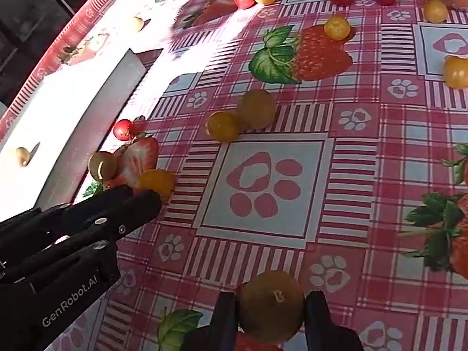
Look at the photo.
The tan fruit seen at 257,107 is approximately 1.0 in in width.
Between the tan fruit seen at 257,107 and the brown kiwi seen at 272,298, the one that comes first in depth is the brown kiwi.
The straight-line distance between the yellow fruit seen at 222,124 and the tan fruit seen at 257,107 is 1.0 in.
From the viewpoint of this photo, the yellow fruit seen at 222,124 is 7.8 in away.
